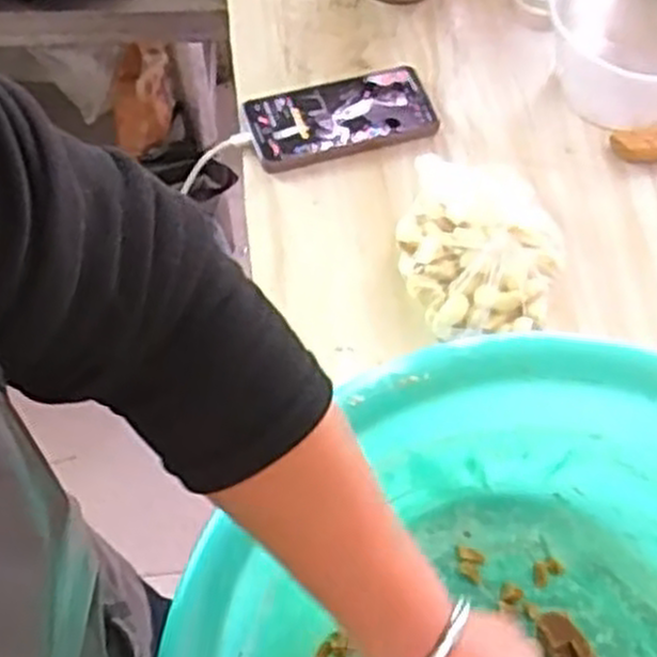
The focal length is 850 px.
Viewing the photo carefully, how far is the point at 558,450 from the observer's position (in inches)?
22.43

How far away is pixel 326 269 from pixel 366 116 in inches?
5.94

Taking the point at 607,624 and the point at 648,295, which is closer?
the point at 607,624

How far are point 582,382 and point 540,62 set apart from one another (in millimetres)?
396

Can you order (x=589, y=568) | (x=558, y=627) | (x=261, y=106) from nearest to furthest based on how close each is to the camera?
(x=558, y=627), (x=589, y=568), (x=261, y=106)

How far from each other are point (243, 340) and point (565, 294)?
0.408m

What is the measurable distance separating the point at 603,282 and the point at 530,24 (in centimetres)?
29.4

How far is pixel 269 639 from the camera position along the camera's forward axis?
514 millimetres

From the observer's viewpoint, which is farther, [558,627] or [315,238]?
[315,238]

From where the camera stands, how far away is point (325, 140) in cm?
76.3

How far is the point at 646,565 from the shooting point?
0.598 meters

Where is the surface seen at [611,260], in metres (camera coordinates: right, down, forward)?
(0.242, -0.059, 0.721)

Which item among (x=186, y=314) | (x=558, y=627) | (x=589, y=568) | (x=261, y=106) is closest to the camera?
(x=186, y=314)

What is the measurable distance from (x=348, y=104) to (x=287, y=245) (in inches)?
5.67

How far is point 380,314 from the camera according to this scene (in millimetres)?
692

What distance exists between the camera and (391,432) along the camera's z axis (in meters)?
0.528

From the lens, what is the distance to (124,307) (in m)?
0.320

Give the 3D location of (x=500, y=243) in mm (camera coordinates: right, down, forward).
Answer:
(134, -66, 662)

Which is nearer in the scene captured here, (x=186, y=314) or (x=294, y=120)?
(x=186, y=314)

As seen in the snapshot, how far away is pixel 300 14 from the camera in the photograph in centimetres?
85.6

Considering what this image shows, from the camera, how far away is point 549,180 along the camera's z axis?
2.469ft

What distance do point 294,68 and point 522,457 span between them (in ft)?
1.430

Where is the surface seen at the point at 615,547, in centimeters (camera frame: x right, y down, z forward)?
(21.2, 16.1, 60.6)
